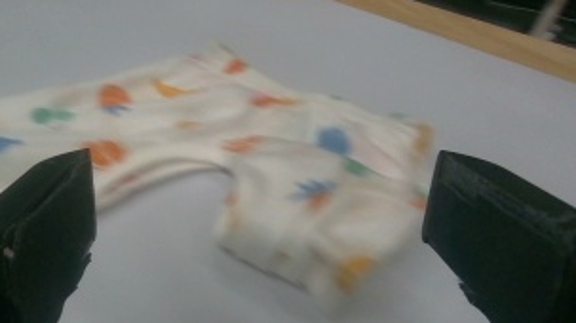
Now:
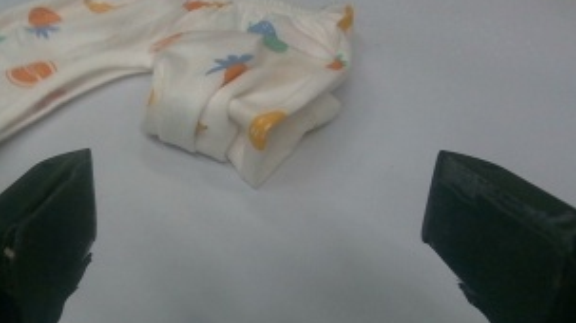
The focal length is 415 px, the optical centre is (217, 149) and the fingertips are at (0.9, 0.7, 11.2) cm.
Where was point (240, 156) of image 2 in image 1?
[320, 289]
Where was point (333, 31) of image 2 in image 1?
[408, 147]
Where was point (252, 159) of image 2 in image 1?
[333, 295]
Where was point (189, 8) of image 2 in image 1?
[259, 103]
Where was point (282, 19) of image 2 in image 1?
[354, 128]
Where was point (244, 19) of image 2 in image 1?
[315, 122]
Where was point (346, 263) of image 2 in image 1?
out of view
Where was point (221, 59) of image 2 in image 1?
[303, 184]
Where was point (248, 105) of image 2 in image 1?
[332, 241]
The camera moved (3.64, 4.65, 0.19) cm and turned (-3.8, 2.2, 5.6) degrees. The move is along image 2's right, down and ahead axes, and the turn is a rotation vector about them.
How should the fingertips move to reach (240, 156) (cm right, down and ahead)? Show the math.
In image 1: (320, 289)
Lens distortion: small
With the camera's turn undone = (320, 289) rotated by (3.8, -2.2, -5.6) degrees = (313, 248)
Parallax in y = 248 − 156 = 92 px
Pixels from centre = 248 − 149 = 99 px
Depth = (focal length × move down − pixels from centre × move ahead) / parallax = (415 × 4.65 − 99 × 0.19) / 92 = (1929.75 − 18.81) / 92 = 1910.94 / 92 = 20.8 cm
Right of the camera = (x − centre x) × depth / focal length = (240 − 217) × 20.8 / 415 = 1.2 cm
Down from the camera = (y − centre y) × depth / focal length = (156 − 149) × 20.8 / 415 = 0.4 cm
From the fingertips = (right, down, depth) − fingertips = (1.2, 0.4, 20.8) − (0.9, 0.7, 11.2) = (0.3, -0.3, 9.6) cm
If I closed now, would that point be between the fingertips? no
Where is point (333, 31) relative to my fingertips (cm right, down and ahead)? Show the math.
In image 1: (408, 147)
Lens distortion: small
With the camera's turn undone = (408, 147) rotated by (3.8, -2.2, -5.6) degrees = (387, 102)
Parallax in y = 102 − 31 = 71 px
Pixels from centre = 102 − 149 = -47 px
Depth = (focal length × move down − pixels from centre × move ahead) / parallax = (415 × 4.65 − (-47) × 0.19) / 71 = (1929.75 − (-8.93)) / 71 = 1938.68 / 71 = 27.3 cm
Right of the camera = (x − centre x) × depth / focal length = (333 − 217) × 27.3 / 415 = 7.6 cm
Down from the camera = (y − centre y) × depth / focal length = (31 − 149) × 27.3 / 415 = -7.8 cm
From the fingertips = (right, down, depth) − fingertips = (7.6, -7.8, 27.3) − (0.9, 0.7, 11.2) = (6.7, -8.5, 16.1) cm
If I closed now, would that point be between the fingertips? no
